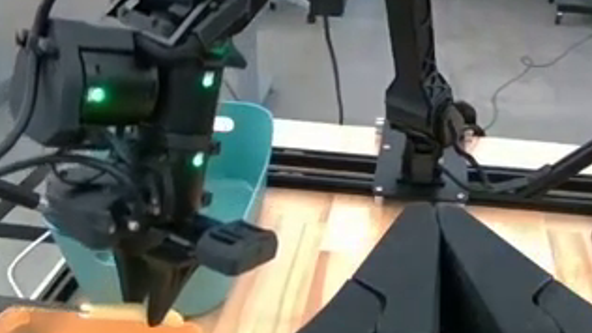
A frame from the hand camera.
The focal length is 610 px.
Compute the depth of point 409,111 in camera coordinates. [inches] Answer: About 28.9 inches.
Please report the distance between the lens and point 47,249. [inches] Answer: Point 47,249 sits about 81.1 inches away.
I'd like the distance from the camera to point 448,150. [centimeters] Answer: It's about 84.8 centimeters away.
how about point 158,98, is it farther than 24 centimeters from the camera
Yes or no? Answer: Yes
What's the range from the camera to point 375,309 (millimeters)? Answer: 67 millimeters or so.
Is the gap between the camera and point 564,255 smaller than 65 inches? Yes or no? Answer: Yes
